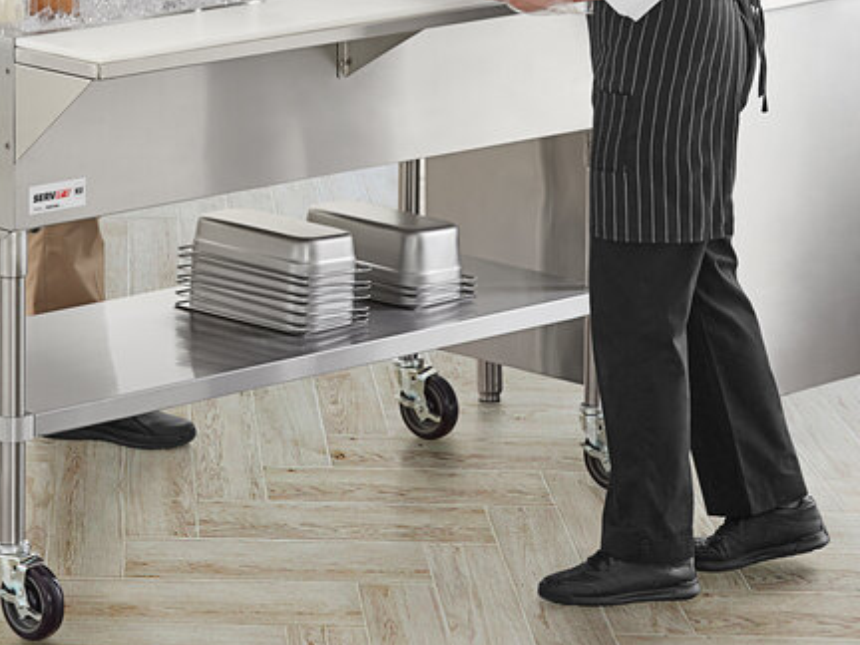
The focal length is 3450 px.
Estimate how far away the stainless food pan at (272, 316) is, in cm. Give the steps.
Edge pixels: (176, 307), (368, 317)
Real size ≈ 31.8 cm
Size in pixels = √((368 − 176)² + (317 − 307)²) = 192 px
Depth = focal length × real size / size in pixels = 3450 × 31.8 / 192 = 571.4 cm
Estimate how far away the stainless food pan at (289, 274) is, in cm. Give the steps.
Edge pixels: (177, 265), (368, 272)
Real size ≈ 31.8 cm
Size in pixels = √((368 − 177)² + (272 − 265)²) = 191 px
Depth = focal length × real size / size in pixels = 3450 × 31.8 / 191 = 574.4 cm
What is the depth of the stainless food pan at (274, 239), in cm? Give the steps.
Edge pixels: (195, 227), (354, 254)
Real size ≈ 27.1 cm
Size in pixels = √((354 − 195)² + (254 − 227)²) = 161 px
Depth = focal length × real size / size in pixels = 3450 × 27.1 / 161 = 580.7 cm
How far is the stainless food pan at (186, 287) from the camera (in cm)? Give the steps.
Edge pixels: (178, 285), (371, 285)
Real size ≈ 32.0 cm
Size in pixels = 371 − 178 = 193 px
Depth = focal length × real size / size in pixels = 3450 × 32.0 / 193 = 572.0 cm
